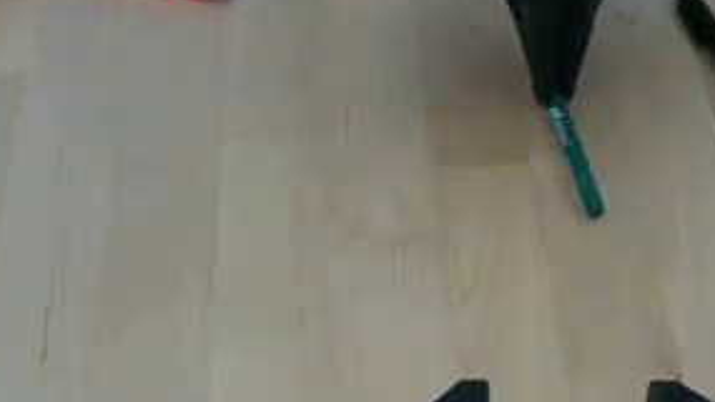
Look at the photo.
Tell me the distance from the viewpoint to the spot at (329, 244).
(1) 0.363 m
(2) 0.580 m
(1)
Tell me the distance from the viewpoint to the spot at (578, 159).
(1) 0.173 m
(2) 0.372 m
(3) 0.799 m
(2)
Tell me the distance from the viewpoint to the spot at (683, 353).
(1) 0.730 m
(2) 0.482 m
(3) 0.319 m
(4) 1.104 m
(3)
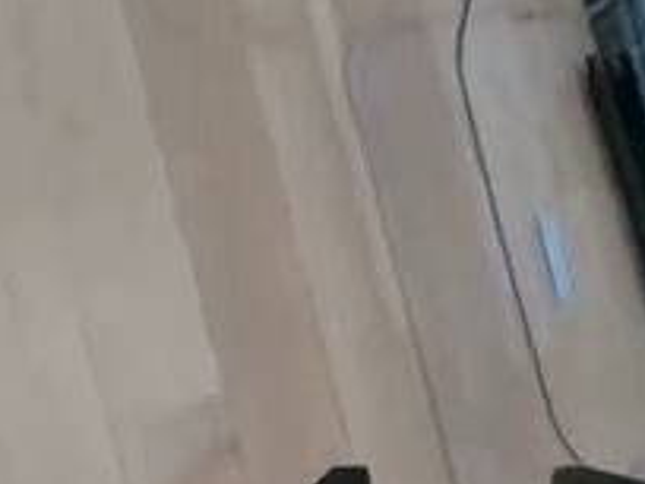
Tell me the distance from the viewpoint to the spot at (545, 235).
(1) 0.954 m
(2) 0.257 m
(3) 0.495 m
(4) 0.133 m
(3)
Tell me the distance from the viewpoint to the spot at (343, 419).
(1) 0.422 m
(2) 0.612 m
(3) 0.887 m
(1)
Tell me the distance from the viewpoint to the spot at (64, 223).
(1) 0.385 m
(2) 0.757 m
(1)
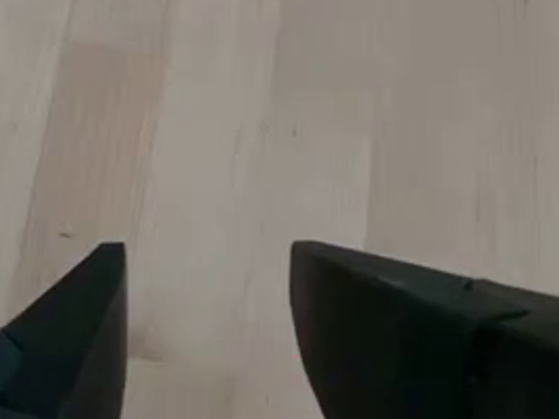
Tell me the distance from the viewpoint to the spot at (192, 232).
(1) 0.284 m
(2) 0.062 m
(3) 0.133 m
(1)
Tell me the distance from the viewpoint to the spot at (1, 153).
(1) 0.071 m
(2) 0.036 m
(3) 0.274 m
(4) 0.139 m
(3)
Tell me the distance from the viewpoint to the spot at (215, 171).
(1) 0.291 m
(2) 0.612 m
(1)
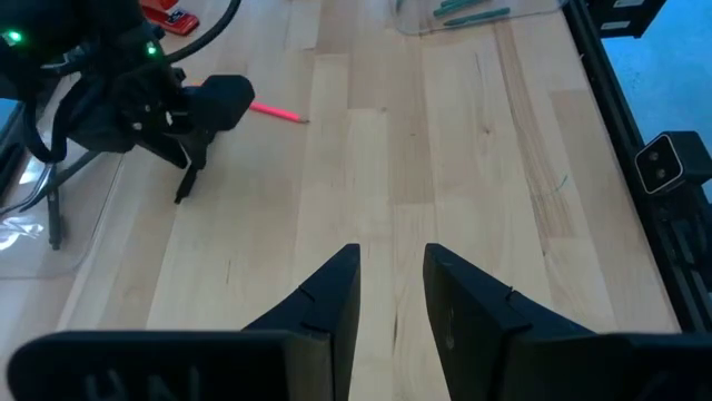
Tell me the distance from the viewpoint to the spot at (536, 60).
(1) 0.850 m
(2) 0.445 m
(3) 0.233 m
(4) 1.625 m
(2)
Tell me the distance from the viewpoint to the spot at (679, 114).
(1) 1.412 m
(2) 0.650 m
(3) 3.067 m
(1)
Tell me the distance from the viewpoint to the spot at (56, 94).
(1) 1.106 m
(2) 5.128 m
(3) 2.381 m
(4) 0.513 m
(4)
